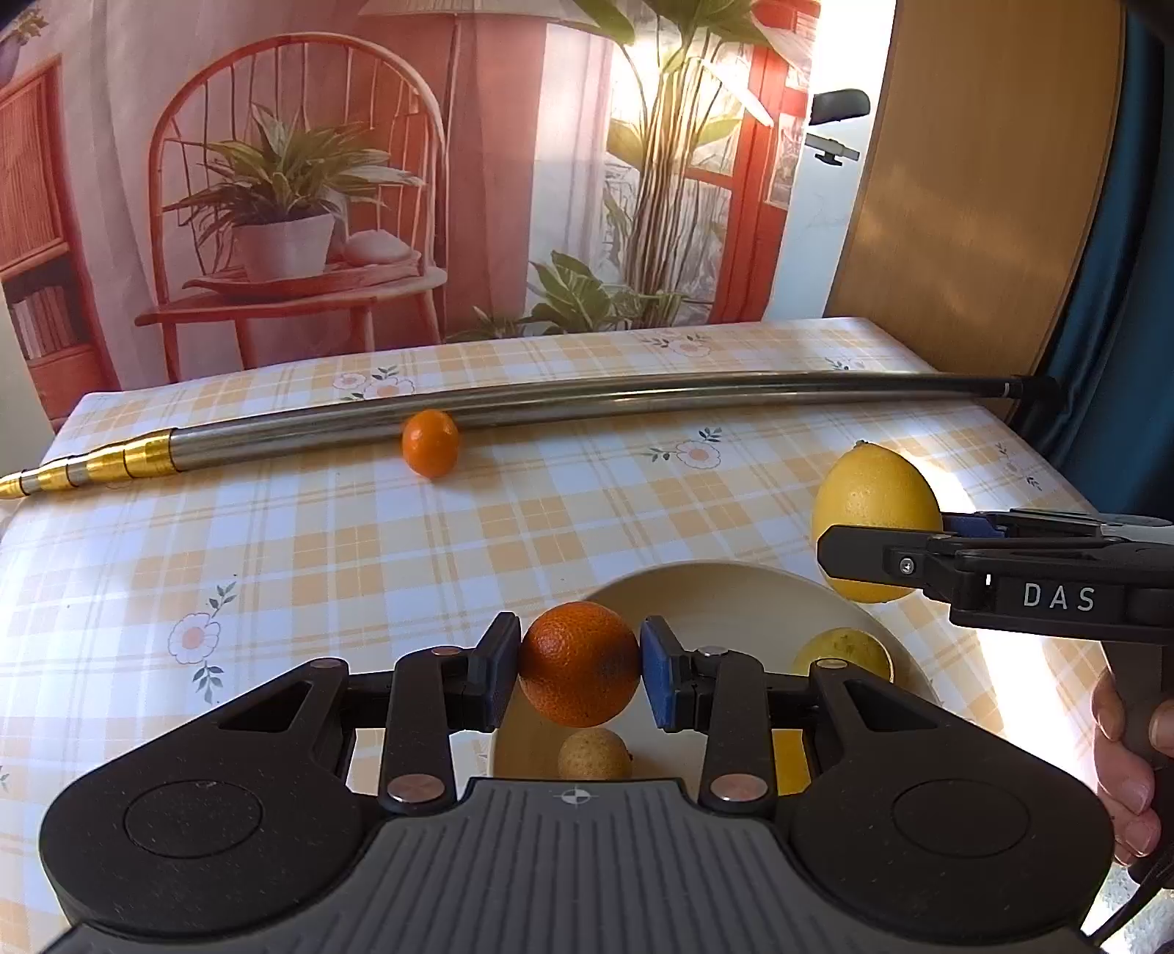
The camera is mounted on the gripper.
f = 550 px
Sweeping the gripper from the image's left edge toward its right edge, which object does it meet first, the lemon or the small tan fruit seen at [593, 754]? Answer: the small tan fruit
If a robot sorting these two by position mixed up its rule and ordered them left-to-right instead of right-to-left, which comes first, the lemon or the small tangerine seen at [431, 453]? Answer: the small tangerine
